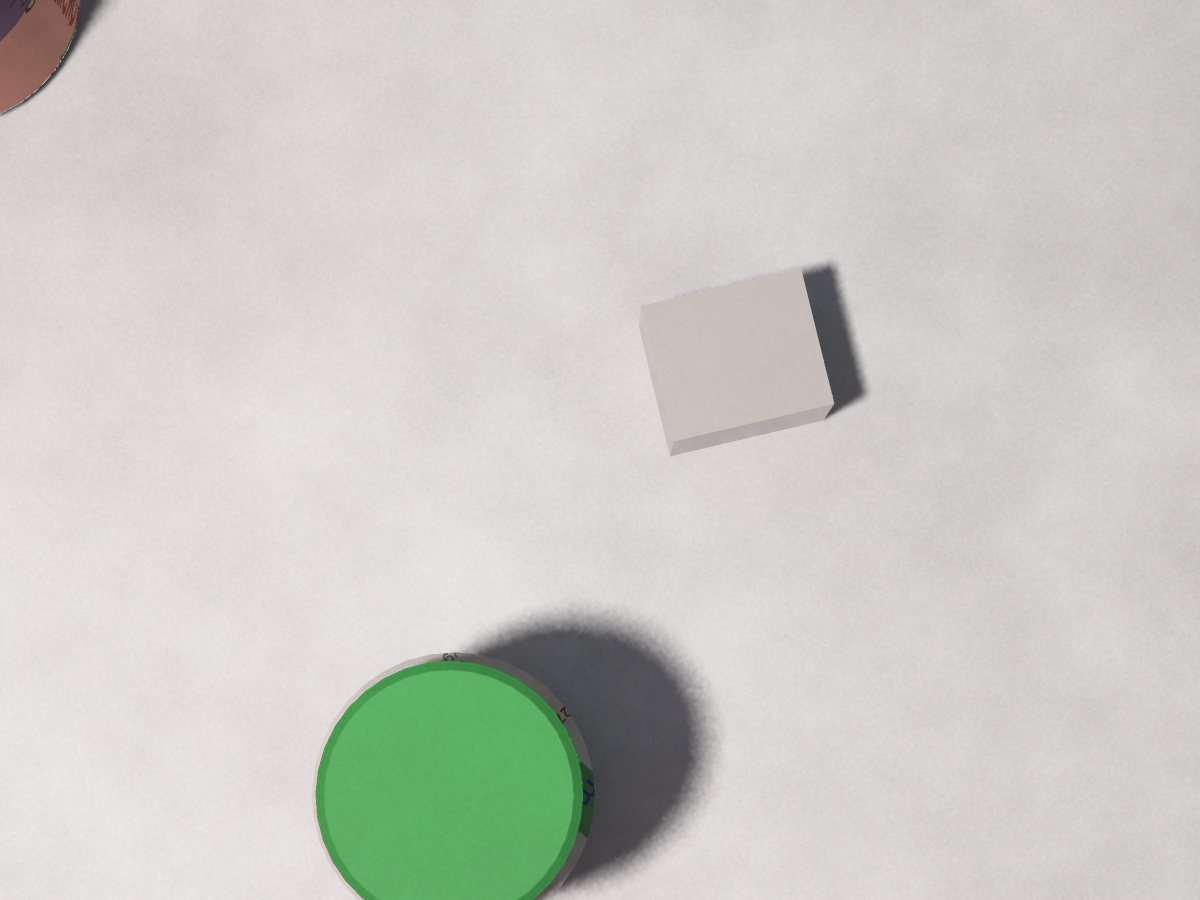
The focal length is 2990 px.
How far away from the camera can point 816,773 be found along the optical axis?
2.387ft

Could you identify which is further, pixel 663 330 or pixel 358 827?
pixel 663 330

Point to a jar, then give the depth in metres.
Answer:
(453, 784), 0.620 metres

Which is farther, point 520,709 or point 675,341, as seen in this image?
point 675,341

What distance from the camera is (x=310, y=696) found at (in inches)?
28.71

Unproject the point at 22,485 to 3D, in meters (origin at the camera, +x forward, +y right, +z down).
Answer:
(0.734, -0.142, 0.009)

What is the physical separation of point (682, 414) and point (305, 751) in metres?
0.125

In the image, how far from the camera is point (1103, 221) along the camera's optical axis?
742 millimetres

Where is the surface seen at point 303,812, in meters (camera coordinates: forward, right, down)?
(0.726, -0.072, 0.088)

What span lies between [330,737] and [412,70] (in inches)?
7.79

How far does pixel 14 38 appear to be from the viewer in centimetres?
69.8

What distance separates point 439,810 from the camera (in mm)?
619

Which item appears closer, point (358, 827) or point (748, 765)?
point (358, 827)

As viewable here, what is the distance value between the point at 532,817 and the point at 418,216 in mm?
184

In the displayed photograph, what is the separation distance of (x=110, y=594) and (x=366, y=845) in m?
0.142

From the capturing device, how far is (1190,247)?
2.433ft

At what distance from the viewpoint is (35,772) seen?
0.727 m

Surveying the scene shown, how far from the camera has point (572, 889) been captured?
72.4 cm
